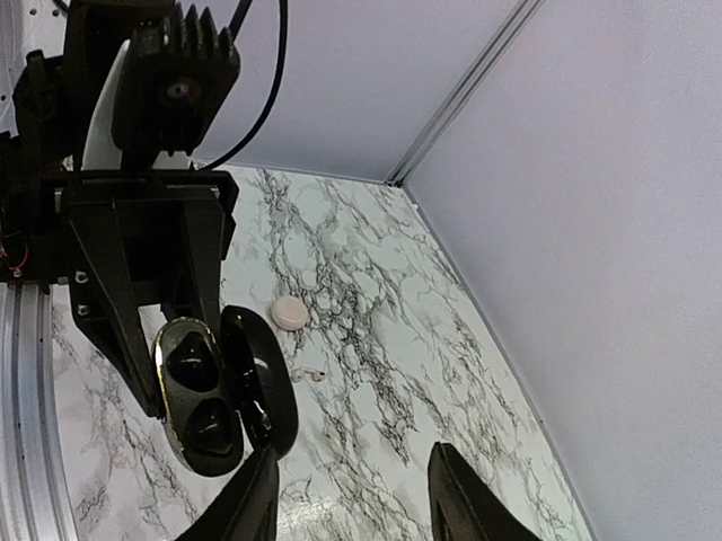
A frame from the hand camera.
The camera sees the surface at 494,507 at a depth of 2.4 inches.
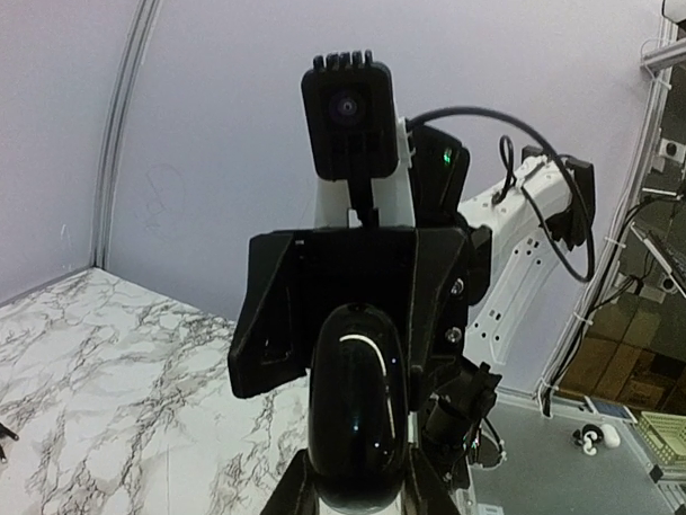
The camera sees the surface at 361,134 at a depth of 6.0 inches.
